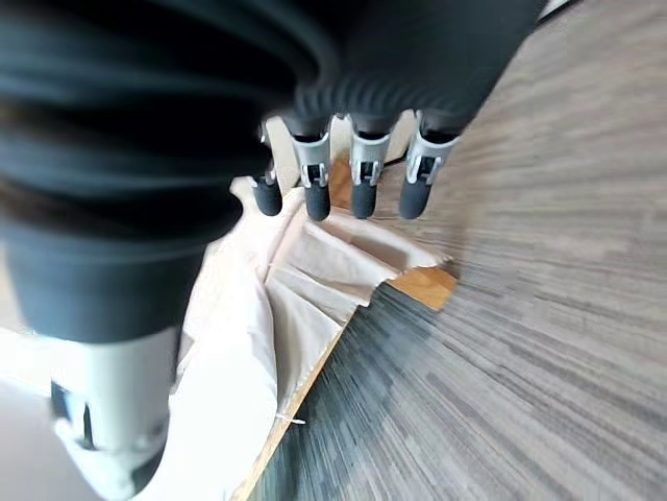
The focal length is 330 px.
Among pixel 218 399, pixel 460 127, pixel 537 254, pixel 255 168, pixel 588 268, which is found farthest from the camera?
pixel 218 399

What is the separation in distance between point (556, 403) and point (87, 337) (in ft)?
2.523

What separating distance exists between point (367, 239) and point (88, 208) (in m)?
0.851

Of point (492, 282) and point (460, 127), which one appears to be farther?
point (492, 282)

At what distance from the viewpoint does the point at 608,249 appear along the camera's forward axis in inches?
26.08

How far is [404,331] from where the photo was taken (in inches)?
43.54

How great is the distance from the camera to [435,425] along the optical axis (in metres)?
0.829

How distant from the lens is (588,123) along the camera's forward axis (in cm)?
85.6

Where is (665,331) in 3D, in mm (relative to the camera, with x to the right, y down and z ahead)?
(561, 105, 524)

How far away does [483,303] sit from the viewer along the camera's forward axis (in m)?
0.877

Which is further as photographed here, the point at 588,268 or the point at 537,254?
the point at 537,254

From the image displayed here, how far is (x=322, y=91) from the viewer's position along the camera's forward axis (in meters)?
0.082

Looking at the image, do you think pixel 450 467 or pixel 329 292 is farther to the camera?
pixel 329 292

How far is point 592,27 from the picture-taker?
0.997 meters

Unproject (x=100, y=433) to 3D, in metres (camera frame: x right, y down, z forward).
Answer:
(-0.081, 0.062, 0.123)

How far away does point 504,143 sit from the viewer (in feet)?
3.686

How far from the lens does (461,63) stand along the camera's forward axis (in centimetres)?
8.3

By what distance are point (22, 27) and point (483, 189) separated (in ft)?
4.057

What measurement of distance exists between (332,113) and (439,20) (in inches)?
1.43

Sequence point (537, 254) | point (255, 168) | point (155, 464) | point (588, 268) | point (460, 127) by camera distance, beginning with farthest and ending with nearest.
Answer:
point (537, 254), point (588, 268), point (155, 464), point (460, 127), point (255, 168)

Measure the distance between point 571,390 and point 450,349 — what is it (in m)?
0.312

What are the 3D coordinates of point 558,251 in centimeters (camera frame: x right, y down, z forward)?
(55.2, -3.5, 75.9)
